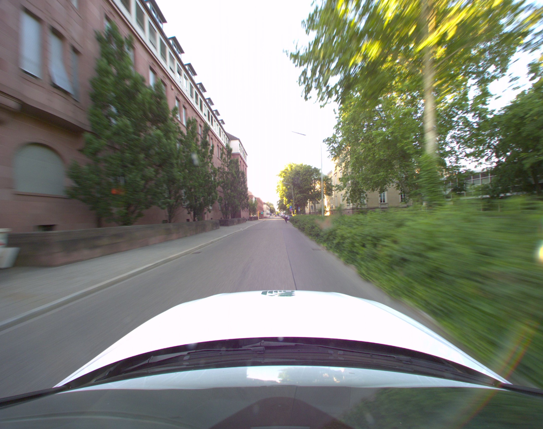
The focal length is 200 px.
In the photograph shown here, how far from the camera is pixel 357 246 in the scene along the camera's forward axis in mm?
5618

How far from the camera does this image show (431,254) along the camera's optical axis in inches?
137

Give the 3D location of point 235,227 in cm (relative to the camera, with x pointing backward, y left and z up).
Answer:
(-2688, 521, -187)

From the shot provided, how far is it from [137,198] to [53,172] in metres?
3.59

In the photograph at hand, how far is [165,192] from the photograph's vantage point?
11582mm

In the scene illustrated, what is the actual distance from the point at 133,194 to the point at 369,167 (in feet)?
95.1

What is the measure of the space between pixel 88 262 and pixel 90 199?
5.55 metres

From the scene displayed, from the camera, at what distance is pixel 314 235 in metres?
11.8

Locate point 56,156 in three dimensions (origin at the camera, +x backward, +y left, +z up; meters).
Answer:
(-9.45, 10.16, 2.60)

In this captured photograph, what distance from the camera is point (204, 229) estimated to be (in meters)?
19.1

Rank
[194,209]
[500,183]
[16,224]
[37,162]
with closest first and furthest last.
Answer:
1. [16,224]
2. [37,162]
3. [194,209]
4. [500,183]

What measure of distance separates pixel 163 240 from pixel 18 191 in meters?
5.92

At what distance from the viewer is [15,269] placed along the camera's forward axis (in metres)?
6.06

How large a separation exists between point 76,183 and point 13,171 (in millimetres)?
2437

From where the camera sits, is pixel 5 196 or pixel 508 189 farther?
pixel 508 189

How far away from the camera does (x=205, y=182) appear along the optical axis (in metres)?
19.0

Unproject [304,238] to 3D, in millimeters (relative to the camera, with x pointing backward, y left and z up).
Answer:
(-13315, -1881, -1649)

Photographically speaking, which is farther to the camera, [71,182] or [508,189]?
[508,189]

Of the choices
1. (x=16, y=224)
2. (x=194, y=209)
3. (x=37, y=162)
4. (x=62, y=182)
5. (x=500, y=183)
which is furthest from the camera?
(x=500, y=183)

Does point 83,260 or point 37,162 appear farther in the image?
point 37,162

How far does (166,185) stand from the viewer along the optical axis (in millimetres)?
11278

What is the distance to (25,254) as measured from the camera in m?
6.37

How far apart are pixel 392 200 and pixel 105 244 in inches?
2159
